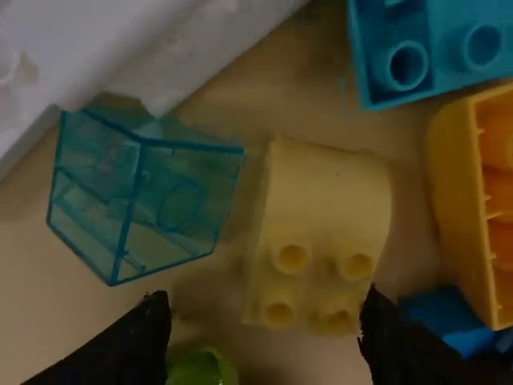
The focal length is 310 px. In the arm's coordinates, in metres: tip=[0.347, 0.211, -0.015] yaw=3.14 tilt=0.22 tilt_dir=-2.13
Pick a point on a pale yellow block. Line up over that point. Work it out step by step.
Pale yellow block: at (321, 201)
Where the gripper would land: (261, 290)
Gap right in the picture ≈ 0.013 m
Gap up in the picture ≈ 0.037 m
Picture right, in the arm's axes = (cos(yaw), sin(yaw)) = (cos(3.14), sin(3.14)) = (-1.000, 0.002)
Picture up, in the arm's axes = (-sin(yaw), cos(yaw)) = (-0.002, -1.000)
Move = gap right · picture right + gap up · picture up = 0.013 · (-1.000, 0.002) + 0.037 · (-0.002, -1.000) = (-0.013, -0.037) m
Target = tip + move = (0.347, 0.211) + (-0.013, -0.037) = (0.334, 0.174) m
Distance to move = √((-0.013)² + (-0.037)²) = 0.039 m
Lined up already (within 0.02 m)? 0.039 ≥ 0.02, so no
